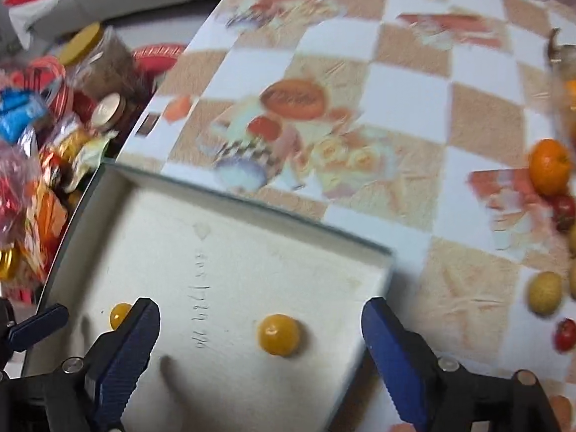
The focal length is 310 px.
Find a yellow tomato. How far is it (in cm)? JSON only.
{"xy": [279, 332], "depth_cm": 14.7}
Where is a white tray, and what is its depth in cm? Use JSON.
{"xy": [224, 420], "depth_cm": 15.3}
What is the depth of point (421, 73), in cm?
19.3
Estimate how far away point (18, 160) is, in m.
0.44
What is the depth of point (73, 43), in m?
0.44
